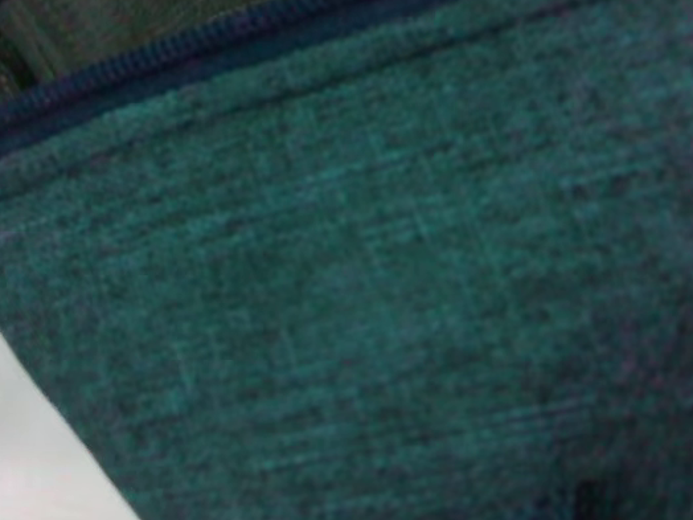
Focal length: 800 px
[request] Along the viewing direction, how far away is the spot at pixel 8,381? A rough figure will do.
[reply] 26 centimetres
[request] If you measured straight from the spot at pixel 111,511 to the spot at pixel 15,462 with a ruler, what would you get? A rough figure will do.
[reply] 4 centimetres
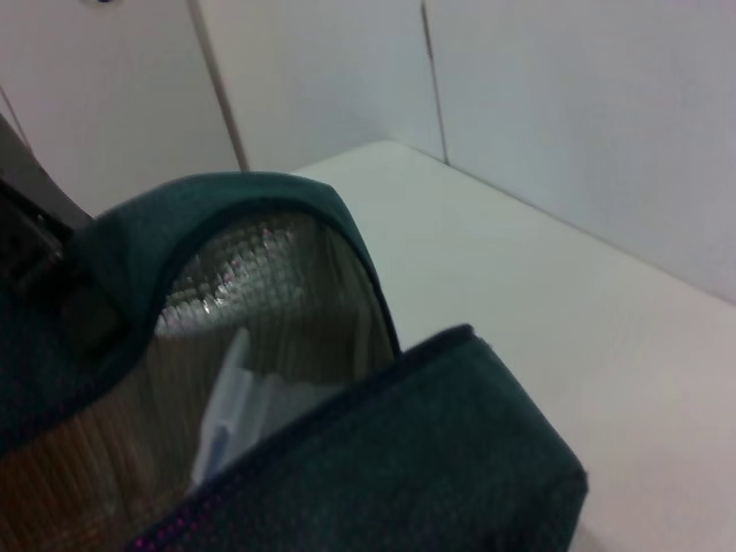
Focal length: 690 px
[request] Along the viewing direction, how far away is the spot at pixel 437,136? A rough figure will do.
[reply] 66 centimetres
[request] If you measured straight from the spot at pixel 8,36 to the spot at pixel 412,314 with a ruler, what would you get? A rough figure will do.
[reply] 104 centimetres
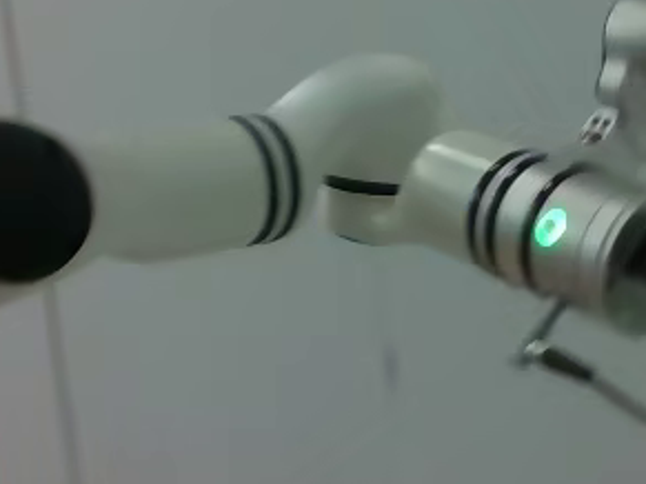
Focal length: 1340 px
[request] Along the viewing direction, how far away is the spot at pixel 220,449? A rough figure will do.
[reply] 149 centimetres
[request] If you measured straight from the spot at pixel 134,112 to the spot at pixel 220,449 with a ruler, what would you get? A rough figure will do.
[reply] 38 centimetres
